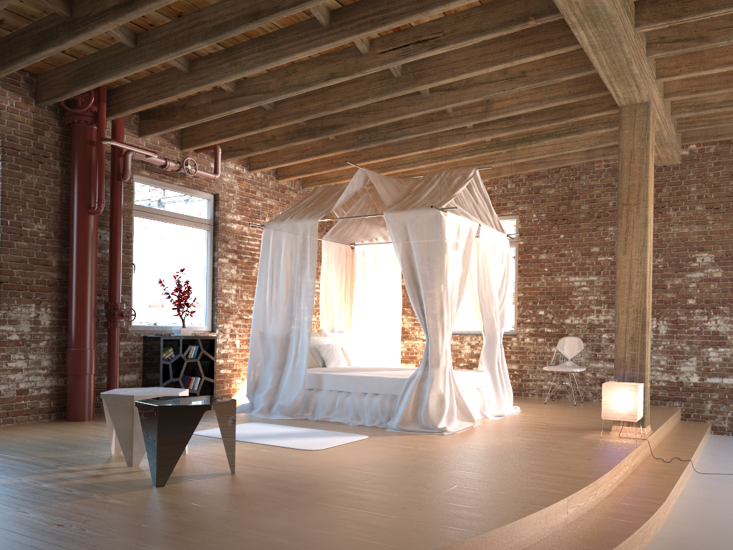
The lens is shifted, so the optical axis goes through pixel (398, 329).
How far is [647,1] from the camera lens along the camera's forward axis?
501cm

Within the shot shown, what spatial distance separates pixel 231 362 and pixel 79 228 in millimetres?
2786

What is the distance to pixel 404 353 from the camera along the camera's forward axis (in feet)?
33.4

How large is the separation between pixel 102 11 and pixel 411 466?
4063 mm

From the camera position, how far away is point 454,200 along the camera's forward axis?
23.7 ft

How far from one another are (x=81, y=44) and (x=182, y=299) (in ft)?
9.64

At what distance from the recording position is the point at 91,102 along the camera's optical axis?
614 centimetres

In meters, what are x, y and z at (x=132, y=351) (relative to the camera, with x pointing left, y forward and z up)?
(2.99, 7.12, -0.24)

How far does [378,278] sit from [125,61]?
13.1ft

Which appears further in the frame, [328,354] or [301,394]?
[328,354]

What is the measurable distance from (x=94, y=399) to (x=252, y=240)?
3.23m

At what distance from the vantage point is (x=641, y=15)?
5.03m

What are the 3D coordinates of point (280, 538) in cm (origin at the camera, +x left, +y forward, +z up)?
(53, 288, -95)

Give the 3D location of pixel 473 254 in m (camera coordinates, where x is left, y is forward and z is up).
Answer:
(-0.92, 7.70, 0.91)

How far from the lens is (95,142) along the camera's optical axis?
20.8 ft

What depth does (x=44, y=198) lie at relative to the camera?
6.21m

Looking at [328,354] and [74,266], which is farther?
[328,354]

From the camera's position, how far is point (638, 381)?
19.4 feet

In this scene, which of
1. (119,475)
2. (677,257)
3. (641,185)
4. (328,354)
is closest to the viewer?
(119,475)

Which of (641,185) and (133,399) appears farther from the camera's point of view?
(641,185)

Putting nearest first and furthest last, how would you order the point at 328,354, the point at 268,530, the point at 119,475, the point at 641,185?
the point at 268,530 → the point at 119,475 → the point at 641,185 → the point at 328,354

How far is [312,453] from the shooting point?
15.8 feet

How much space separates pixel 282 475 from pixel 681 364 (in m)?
5.99
